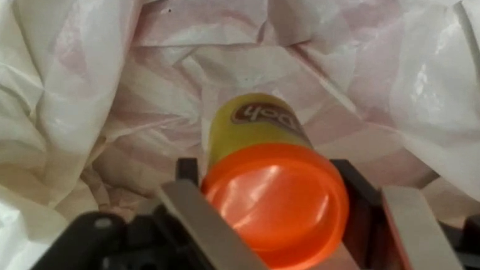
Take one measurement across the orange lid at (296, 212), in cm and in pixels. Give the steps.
Actual size: about 4.4 cm
Endpoints: (240, 150), (332, 252)
Apparent size = sqrt((332 - 240)^2 + (252 - 150)^2) = 137 px
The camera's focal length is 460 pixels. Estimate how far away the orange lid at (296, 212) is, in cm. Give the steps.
Distance from the camera = focal length * actual size / apparent size = 460 * 4.4 / 137 = 14.8 cm
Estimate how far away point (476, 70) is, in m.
0.216
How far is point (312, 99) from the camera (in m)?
0.252
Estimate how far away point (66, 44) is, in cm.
23.6
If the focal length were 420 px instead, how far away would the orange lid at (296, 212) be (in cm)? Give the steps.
Distance from the camera = focal length * actual size / apparent size = 420 * 4.4 / 137 = 13.5 cm
